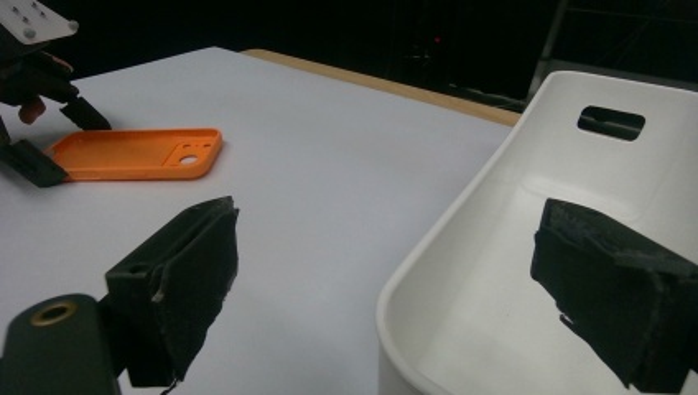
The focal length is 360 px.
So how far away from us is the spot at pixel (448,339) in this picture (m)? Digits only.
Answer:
0.190
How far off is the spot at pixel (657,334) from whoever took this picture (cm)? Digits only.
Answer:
6.1
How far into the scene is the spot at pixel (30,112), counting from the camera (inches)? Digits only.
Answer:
12.8
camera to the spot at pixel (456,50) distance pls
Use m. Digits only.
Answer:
1.862
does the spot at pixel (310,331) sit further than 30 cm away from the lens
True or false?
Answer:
False.
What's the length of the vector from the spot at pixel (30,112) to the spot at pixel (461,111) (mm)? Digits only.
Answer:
474
